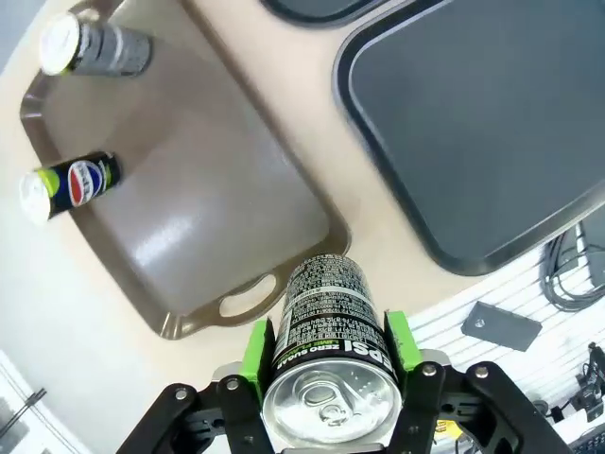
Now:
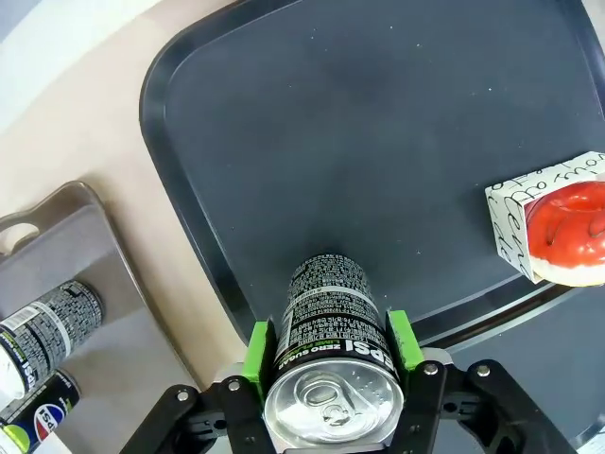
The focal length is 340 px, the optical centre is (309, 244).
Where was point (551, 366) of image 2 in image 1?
[561, 33]
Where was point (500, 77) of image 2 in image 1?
out of view
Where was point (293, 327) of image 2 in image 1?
on the gripper
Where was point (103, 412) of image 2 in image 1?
[145, 186]
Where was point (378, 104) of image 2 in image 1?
out of view
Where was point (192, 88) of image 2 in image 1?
out of view
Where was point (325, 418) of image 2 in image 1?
moved
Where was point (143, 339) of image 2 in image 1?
[187, 59]
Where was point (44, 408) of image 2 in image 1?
[83, 163]
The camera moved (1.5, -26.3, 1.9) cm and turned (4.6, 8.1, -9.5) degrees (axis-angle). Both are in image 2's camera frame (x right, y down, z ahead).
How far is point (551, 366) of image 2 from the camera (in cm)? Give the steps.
Match in image 1: (561, 33)
Lens distortion: too large to triangulate
Estimated depth ≈ 25.2 cm
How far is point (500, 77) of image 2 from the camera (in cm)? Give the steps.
Match in image 1: out of view, so can't triangulate
Estimated depth ≈ 18.9 cm
